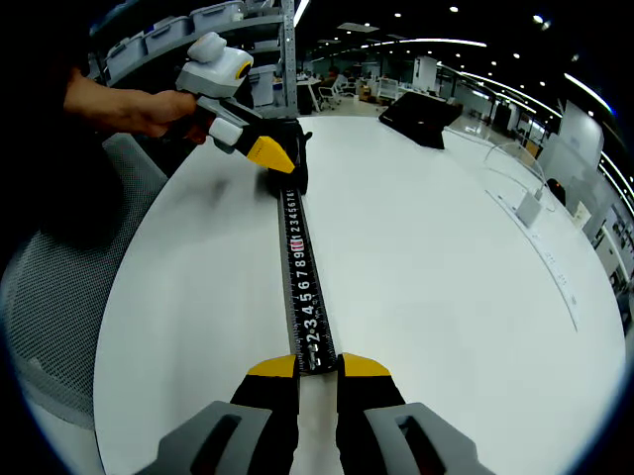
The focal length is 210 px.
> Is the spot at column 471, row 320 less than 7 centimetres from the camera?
no
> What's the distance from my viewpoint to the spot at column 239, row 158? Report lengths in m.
0.340 metres
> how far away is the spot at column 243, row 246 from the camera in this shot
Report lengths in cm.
19.3 centimetres
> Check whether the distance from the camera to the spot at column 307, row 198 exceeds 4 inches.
yes
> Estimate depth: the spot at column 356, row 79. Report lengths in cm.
376.1 centimetres
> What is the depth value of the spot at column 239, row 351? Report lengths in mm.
128 millimetres
